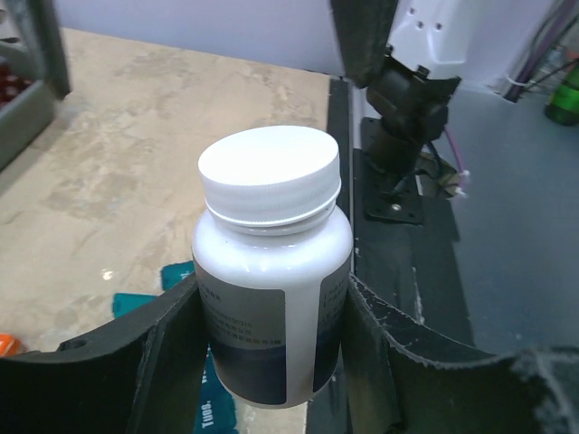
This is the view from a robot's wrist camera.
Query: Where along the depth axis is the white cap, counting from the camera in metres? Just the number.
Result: 0.085
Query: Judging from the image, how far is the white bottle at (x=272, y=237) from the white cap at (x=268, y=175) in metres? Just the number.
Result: 0.016
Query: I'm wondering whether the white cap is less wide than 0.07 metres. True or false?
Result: true
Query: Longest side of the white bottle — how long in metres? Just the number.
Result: 0.094
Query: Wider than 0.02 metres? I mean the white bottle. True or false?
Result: true
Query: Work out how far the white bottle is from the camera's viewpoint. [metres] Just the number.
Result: 0.090
